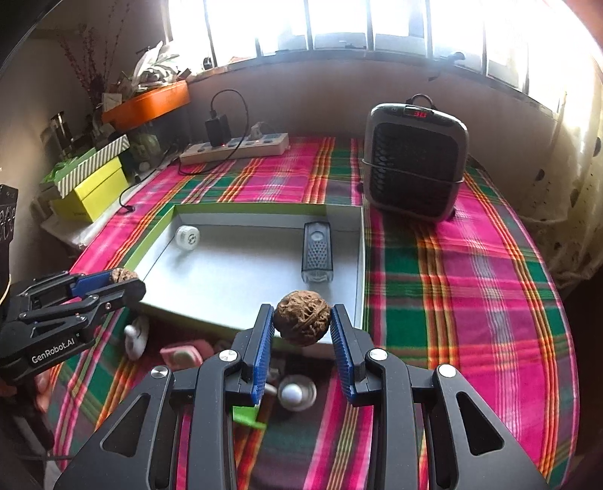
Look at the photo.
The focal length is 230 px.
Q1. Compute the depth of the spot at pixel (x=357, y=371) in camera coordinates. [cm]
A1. 6.8

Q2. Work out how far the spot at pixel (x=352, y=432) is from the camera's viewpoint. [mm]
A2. 119

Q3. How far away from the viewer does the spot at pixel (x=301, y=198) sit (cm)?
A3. 31.0

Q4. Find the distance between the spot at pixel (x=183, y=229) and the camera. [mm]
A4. 241

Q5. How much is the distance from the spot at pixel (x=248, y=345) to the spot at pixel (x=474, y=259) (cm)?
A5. 25.1

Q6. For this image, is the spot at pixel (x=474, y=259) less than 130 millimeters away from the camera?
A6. no

